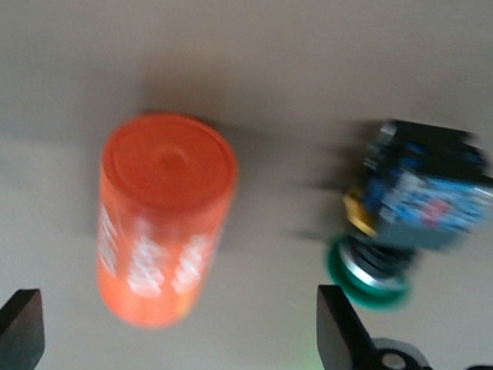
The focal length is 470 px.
In a horizontally mirrored copy of this shot, the button at pixel (413, 214) sits on which side of the cylinder at pixel (166, 219), left or right? left
Is it wrong to say that the cylinder at pixel (166, 219) sits left of the button at pixel (413, 214) from the camera's point of view? no
